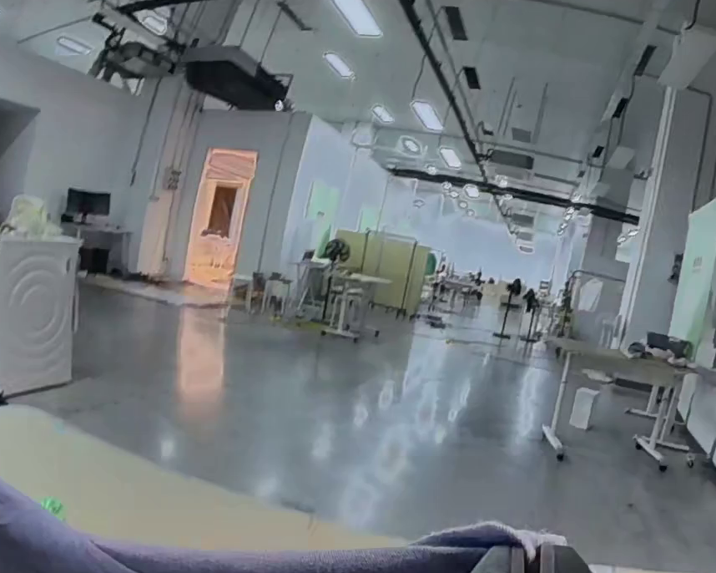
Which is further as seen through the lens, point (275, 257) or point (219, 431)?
point (275, 257)

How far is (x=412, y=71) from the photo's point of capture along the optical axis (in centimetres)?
730.5

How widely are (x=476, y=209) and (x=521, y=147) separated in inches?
57.69

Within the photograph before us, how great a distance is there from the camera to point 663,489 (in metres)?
2.157

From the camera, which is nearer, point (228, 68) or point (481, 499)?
point (481, 499)

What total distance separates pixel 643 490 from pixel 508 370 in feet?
9.692

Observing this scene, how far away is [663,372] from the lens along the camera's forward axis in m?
2.652

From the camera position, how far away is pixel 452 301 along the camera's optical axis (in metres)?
6.891

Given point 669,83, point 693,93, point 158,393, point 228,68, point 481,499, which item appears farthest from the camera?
point 228,68

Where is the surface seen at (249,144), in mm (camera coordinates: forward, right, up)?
(7478, -1820, 2218)

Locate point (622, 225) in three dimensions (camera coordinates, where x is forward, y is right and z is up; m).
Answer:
(6.265, 3.858, 1.019)

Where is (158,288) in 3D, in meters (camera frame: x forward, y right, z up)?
(6.901, -3.017, 0.042)

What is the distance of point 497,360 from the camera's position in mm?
5569

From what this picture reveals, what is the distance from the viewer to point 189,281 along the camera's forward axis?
7.741 m

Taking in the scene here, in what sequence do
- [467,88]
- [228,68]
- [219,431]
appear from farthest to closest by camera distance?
1. [467,88]
2. [228,68]
3. [219,431]

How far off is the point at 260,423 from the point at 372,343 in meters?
2.931

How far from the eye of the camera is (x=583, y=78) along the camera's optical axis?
252.73 inches

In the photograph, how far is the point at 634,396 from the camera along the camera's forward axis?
4.486 m

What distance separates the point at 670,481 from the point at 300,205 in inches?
245.73

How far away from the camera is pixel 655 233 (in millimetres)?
4889

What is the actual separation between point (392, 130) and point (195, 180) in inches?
131.64

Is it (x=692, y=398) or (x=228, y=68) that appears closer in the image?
(x=692, y=398)

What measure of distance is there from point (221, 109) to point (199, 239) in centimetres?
216.5
